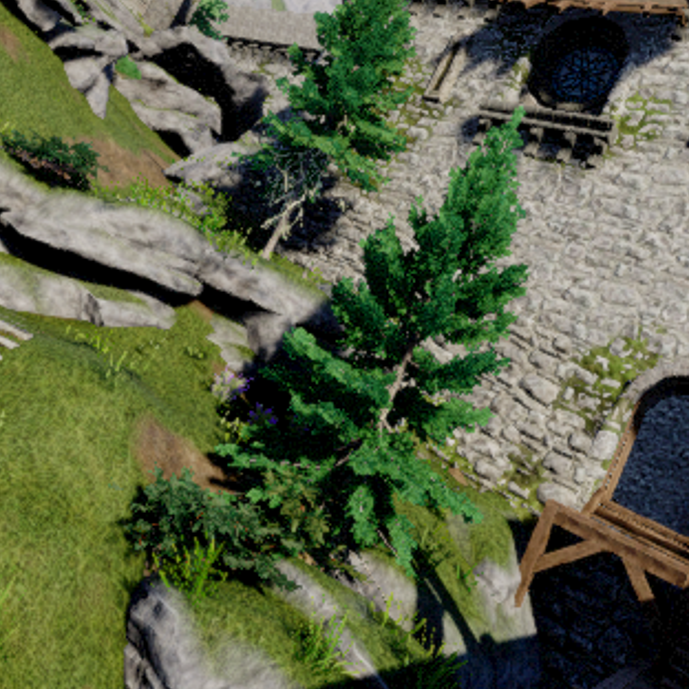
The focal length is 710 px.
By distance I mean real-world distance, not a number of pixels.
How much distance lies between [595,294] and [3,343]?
14.1 metres

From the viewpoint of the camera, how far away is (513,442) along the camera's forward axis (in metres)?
17.8

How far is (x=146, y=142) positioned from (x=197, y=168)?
411 cm

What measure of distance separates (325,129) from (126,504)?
1335 cm

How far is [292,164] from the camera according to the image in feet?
62.8

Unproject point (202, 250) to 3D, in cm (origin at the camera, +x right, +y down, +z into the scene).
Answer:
(-304, -205, 1505)

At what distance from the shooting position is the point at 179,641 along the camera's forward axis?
7990mm

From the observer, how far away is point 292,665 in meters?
7.95

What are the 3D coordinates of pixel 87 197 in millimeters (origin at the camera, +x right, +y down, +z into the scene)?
(-5152, -2981, 14012)

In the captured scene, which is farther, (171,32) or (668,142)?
(171,32)

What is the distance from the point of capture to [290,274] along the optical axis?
52.3 feet

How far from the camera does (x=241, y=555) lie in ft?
31.9

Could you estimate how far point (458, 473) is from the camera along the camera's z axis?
58.5ft

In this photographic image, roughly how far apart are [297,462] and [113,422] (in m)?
3.05

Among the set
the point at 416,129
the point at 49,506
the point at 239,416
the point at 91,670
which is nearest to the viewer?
the point at 91,670

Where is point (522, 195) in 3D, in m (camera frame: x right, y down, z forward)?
(5.17, -4.37, 20.15)

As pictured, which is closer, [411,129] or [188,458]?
[188,458]

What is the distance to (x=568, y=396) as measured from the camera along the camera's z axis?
18022 millimetres

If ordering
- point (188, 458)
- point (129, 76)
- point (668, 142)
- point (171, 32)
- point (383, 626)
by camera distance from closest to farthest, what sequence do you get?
point (383, 626) → point (188, 458) → point (668, 142) → point (129, 76) → point (171, 32)

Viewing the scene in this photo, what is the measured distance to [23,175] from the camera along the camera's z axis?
13684 mm

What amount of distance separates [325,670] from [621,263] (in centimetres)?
1403

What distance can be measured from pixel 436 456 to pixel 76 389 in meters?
10.3

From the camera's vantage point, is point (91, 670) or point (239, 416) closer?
point (91, 670)
